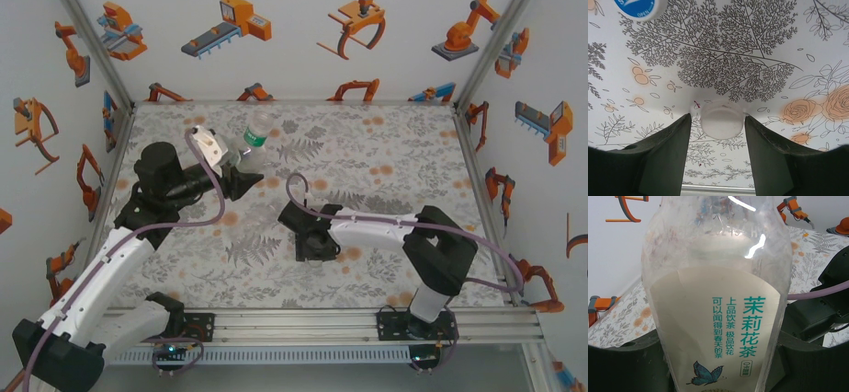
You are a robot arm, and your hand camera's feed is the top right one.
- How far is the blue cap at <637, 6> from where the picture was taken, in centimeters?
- ~9.1 cm
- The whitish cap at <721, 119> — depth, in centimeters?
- ~13.8 cm
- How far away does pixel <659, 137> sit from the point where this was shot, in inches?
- ~3.6 in
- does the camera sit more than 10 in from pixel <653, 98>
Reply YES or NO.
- NO
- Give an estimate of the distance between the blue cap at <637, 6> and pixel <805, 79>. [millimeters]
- ~129 mm
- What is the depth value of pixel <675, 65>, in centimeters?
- ~12.7 cm
